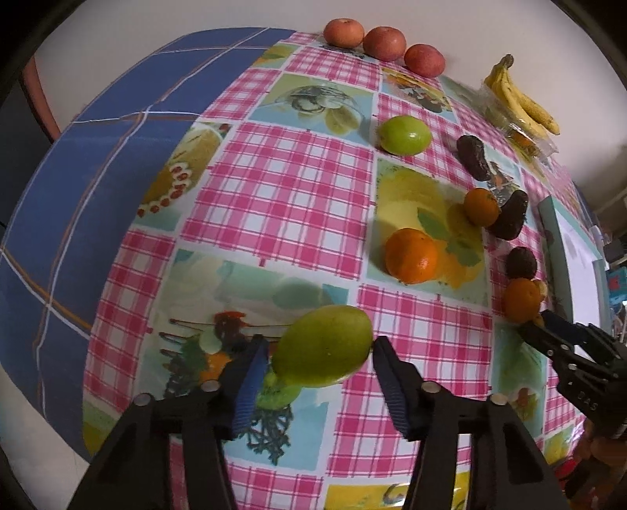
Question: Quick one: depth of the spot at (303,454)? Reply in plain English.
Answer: The spot at (303,454) has a depth from the camera of 107 millimetres.

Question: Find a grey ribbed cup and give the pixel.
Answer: There isn't a grey ribbed cup in this view.

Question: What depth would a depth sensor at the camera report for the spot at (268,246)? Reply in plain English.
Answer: Seen from the camera, the spot at (268,246) lies at a depth of 145 millimetres.

